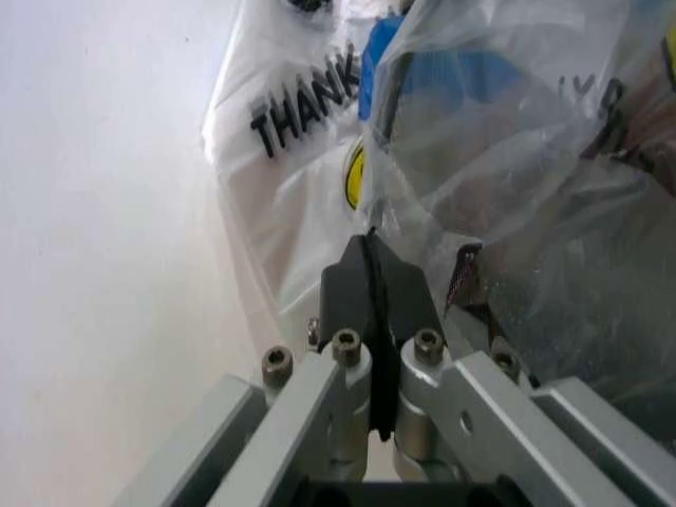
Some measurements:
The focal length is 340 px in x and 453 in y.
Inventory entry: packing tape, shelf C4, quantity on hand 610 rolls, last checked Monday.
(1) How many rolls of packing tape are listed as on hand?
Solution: The entry lists 610 rolls of packing tape on hand.
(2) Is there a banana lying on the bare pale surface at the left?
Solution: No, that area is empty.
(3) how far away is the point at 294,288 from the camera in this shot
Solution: 33.9 centimetres
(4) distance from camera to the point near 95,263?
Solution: 35.1 centimetres
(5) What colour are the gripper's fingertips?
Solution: Black or dark grey
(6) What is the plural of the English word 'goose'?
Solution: The plural of 'goose' is 'geese'.
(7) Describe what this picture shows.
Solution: A metal gripper with its dark fingertips together is positioned over translucent plastic bags with items inside, resting on a pale surface.
